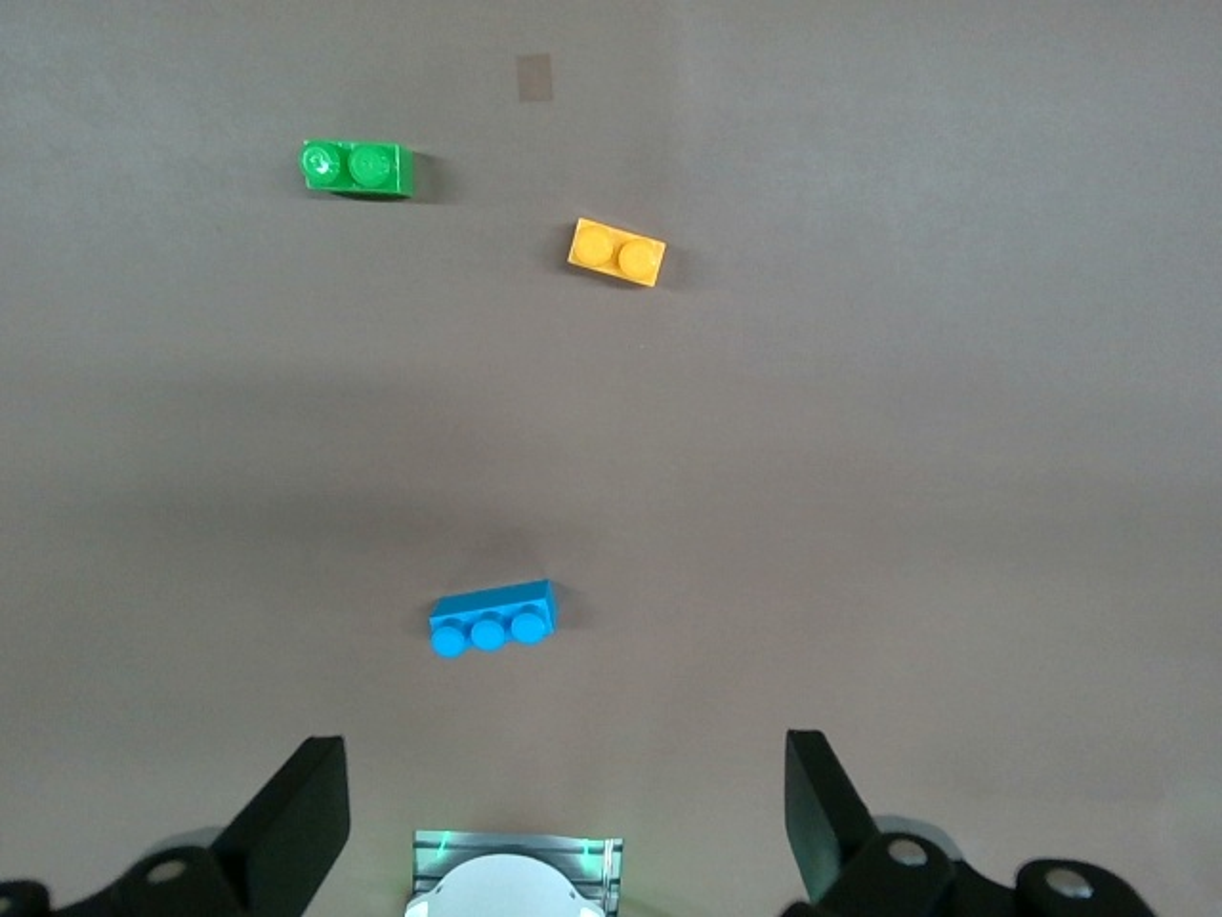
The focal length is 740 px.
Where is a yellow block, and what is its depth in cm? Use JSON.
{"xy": [604, 249], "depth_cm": 50.5}
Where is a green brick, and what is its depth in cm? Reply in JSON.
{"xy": [340, 167], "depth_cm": 47.8}
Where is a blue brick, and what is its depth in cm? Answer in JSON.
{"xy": [485, 619], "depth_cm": 58.7}
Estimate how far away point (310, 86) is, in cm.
51.0
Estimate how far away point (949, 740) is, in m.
0.67
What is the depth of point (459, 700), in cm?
65.0
